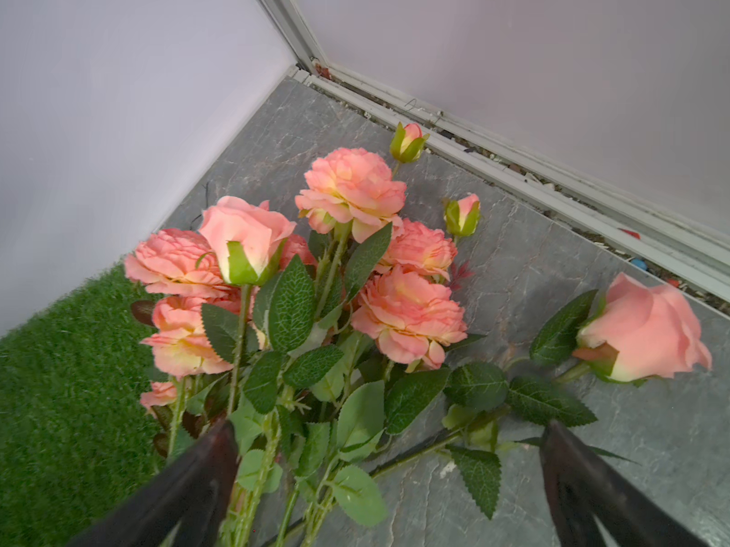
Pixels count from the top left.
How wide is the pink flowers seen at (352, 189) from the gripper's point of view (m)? I'd put it at 0.07 m.
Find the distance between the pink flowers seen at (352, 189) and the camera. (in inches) It's about 7 in away.
